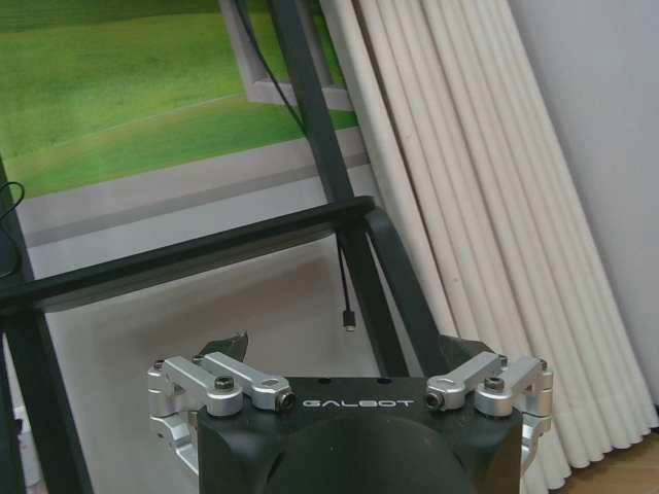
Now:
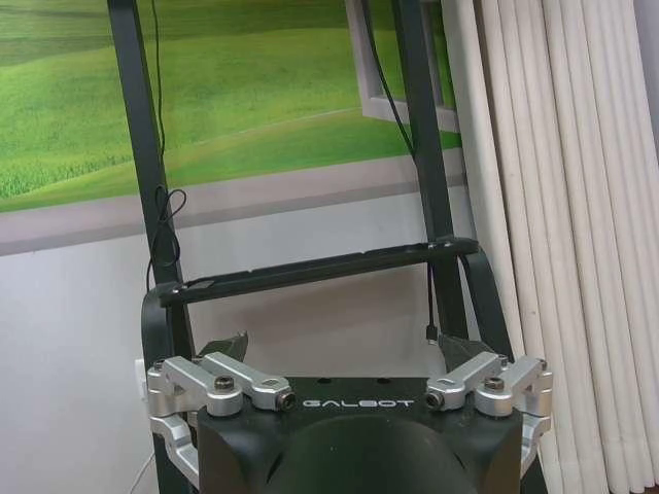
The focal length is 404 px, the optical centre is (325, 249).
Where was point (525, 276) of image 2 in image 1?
[441, 242]
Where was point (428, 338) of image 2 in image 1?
[346, 324]
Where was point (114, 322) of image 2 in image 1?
out of view
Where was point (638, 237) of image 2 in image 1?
[545, 189]
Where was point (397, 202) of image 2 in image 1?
[297, 189]
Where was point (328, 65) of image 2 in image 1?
[204, 51]
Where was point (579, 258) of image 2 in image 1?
[492, 218]
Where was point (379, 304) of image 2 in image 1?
[294, 302]
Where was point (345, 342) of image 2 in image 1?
[261, 351]
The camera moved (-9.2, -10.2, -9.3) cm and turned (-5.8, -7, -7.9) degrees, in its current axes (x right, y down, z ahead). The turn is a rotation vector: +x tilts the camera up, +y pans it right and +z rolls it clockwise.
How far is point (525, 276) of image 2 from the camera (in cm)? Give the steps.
Same point in image 1: (441, 242)
Lens distortion: small
Without the rotation = (441, 242) rotated by (5.8, 7, 7.9) degrees = (500, 220)
Shift in y = 220 − 276 = -56 px
Pixels from centre = 220 − 249 = -29 px
Depth = (focal length × move down − pixels from centre × move ahead) / shift = (404 × (-10.2) − (-29) × (-9.3)) / (-56) = (-4120.8 − 269.7) / (-56) = -4390.5 / (-56) = 78.4 cm
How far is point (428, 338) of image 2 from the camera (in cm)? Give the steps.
Same point in image 1: (346, 324)
Lens distortion: small
Without the rotation = (346, 324) rotated by (5.8, 7, 7.9) degrees = (388, 289)
Shift in y = 289 − 338 = -49 px
Pixels from centre = 289 − 249 = 40 px
Depth = (focal length × move down − pixels from centre × move ahead) / shift = (404 × (-10.2) − 40 × (-9.3)) / (-49) = (-4120.8 − (-372)) / (-49) = -3748.8 / (-49) = 76.5 cm
